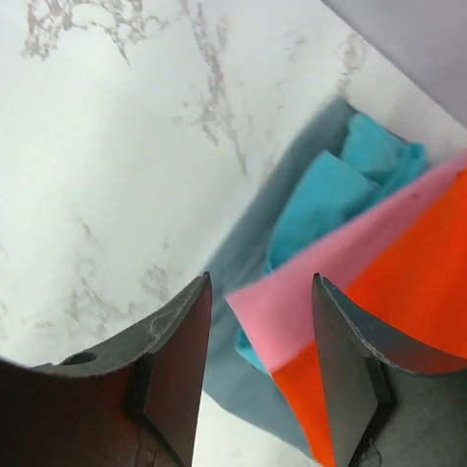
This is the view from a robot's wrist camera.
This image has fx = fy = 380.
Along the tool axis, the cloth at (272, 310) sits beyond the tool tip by 22 millimetres.
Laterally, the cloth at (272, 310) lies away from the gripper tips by 6 millimetres to the right.
